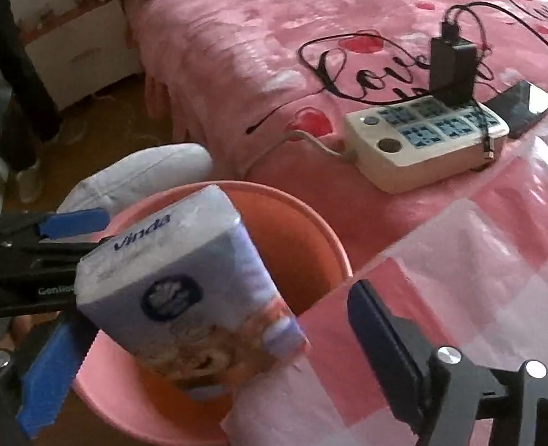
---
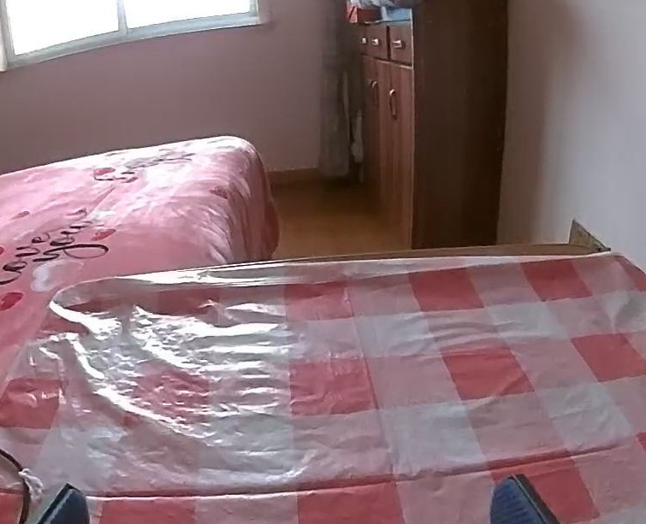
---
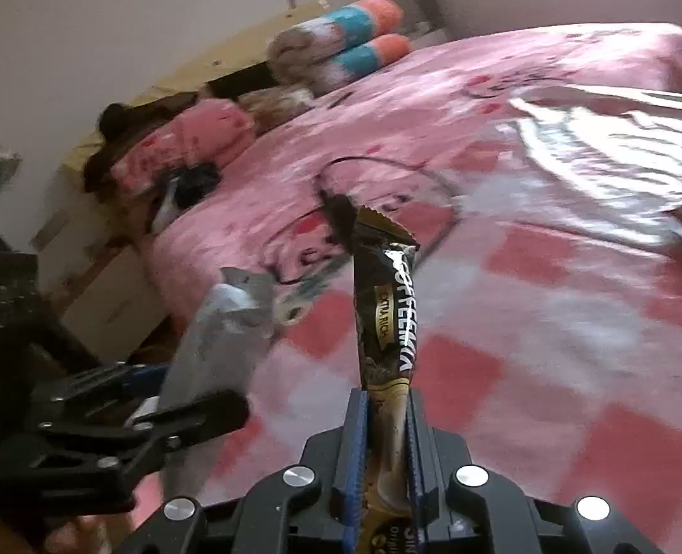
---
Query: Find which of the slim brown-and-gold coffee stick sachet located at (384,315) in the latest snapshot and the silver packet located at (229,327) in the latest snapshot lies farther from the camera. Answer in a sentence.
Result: Of the slim brown-and-gold coffee stick sachet located at (384,315) in the latest snapshot and the silver packet located at (229,327) in the latest snapshot, the one farther from the camera is the silver packet.
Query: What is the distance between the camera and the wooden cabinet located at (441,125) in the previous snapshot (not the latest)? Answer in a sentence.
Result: The camera is separated from the wooden cabinet located at (441,125) in the previous snapshot (not the latest) by 156.8 centimetres.
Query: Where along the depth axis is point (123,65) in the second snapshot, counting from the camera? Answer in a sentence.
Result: Along the camera's viewing axis, point (123,65) in the second snapshot is 239.0 centimetres out.
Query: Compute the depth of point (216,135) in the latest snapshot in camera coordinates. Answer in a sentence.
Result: From the lens, point (216,135) in the latest snapshot is about 154.7 centimetres away.
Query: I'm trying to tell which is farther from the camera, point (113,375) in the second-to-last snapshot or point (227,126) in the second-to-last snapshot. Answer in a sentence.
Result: Between point (113,375) in the second-to-last snapshot and point (227,126) in the second-to-last snapshot, the greater distance from the camera belongs to point (227,126) in the second-to-last snapshot.
